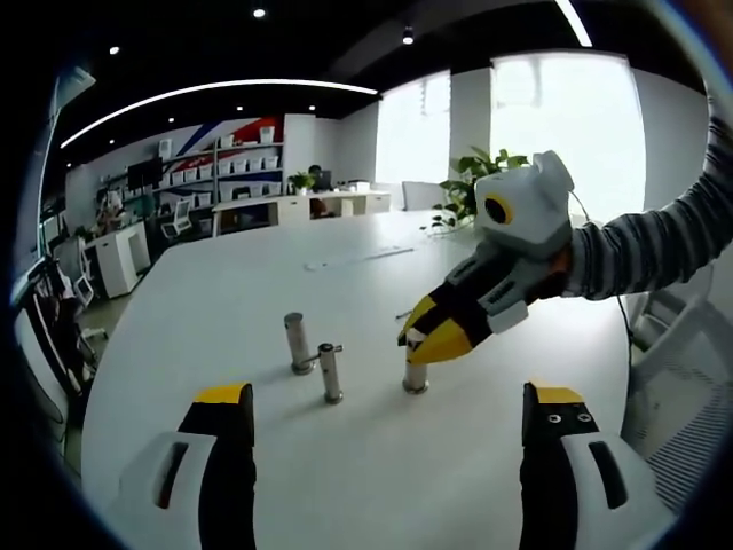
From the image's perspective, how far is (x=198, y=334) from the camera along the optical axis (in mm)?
267

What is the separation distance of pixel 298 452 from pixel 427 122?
13.025 feet

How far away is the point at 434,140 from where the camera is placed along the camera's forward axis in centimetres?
309.7

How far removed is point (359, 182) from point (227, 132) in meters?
3.32

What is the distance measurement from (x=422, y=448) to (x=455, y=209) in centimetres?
81.9

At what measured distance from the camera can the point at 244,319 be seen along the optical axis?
314mm

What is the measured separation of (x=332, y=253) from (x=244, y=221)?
4.09 meters

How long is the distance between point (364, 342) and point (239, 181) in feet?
16.91

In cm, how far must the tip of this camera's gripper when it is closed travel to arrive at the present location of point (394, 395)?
10.8

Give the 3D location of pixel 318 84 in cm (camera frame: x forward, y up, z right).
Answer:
(298.0, 326.3, -105.2)

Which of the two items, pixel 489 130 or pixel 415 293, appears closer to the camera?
pixel 415 293

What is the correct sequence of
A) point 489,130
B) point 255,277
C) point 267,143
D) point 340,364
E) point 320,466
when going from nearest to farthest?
1. point 320,466
2. point 340,364
3. point 255,277
4. point 489,130
5. point 267,143

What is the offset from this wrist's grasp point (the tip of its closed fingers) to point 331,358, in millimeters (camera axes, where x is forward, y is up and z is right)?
(63, -2, -43)

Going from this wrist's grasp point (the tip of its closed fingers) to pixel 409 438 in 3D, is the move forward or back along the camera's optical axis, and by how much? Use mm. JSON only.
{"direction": "forward", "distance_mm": 52}

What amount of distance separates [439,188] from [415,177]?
6.116 ft

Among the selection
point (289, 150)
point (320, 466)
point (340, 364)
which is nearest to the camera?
point (320, 466)

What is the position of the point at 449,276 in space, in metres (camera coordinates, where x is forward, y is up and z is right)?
(0.217, 0.003, 0.062)

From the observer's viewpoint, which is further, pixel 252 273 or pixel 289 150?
pixel 289 150

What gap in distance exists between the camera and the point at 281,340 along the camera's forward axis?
0.28 metres

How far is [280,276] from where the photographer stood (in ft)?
1.52

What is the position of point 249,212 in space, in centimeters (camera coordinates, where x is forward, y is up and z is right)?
(382.0, 121.9, -241.1)

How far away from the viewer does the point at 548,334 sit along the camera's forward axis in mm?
294

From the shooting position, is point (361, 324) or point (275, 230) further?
point (275, 230)

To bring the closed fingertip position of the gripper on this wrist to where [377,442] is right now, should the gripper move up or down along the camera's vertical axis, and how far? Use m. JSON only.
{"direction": "down", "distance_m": 0.072}

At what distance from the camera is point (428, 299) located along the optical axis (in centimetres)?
20.8

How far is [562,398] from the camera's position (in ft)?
0.24

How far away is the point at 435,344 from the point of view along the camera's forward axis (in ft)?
0.57
